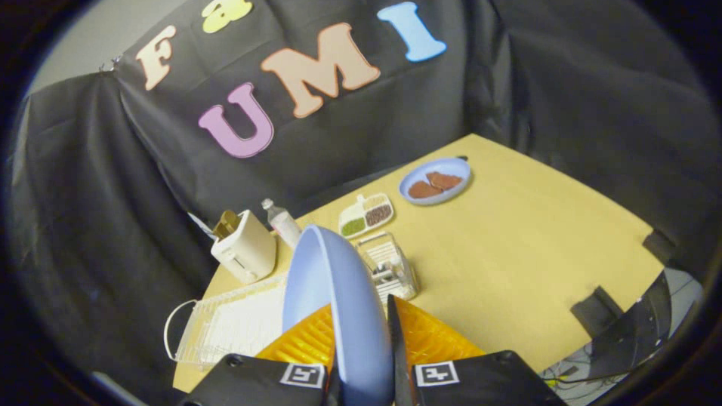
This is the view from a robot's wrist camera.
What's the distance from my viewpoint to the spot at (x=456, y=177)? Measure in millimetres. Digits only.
645

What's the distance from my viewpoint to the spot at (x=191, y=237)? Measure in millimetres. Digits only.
997

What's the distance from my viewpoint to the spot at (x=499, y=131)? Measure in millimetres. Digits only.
844

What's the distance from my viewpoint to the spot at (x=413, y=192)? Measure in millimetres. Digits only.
685

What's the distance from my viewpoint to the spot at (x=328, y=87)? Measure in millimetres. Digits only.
826

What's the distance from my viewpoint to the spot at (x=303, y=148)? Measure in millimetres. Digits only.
951

